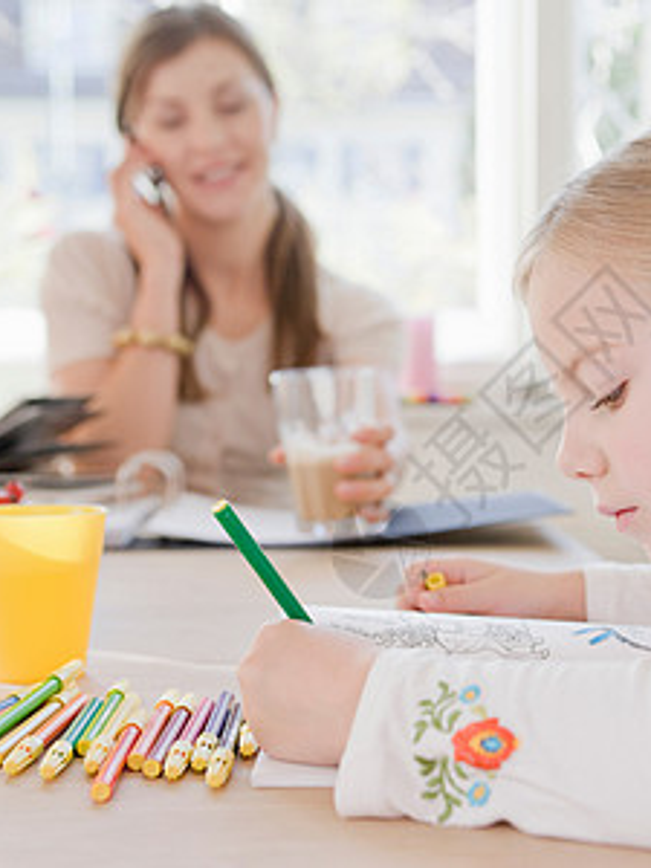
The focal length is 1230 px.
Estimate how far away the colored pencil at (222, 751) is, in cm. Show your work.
Edges: (238, 703), (211, 789)
Actual size across the view ≈ 3.8 cm
Size in pixels = √((238 − 211)² + (789 − 703)²) = 90 px
Distance = focal length × actual size ÷ size in pixels = 1230 × 3.8 ÷ 90 = 51.9 cm
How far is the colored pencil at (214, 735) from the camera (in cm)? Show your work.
Edges: (229, 691), (193, 771)
Actual size across the view ≈ 4.0 cm
Size in pixels = √((229 − 193)² + (771 − 691)²) = 88 px
Distance = focal length × actual size ÷ size in pixels = 1230 × 4.0 ÷ 88 = 55.9 cm
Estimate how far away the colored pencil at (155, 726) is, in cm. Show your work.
Edges: (175, 690), (129, 769)
Actual size across the view ≈ 4.2 cm
Size in pixels = √((175 − 129)² + (769 − 690)²) = 91 px
Distance = focal length × actual size ÷ size in pixels = 1230 × 4.2 ÷ 91 = 56.8 cm
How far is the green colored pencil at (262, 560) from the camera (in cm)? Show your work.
Edges: (217, 502), (304, 623)
Actual size across the view ≈ 7.2 cm
Size in pixels = √((304 − 217)² + (623 − 502)²) = 149 px
Distance = focal length × actual size ÷ size in pixels = 1230 × 7.2 ÷ 149 = 59.4 cm
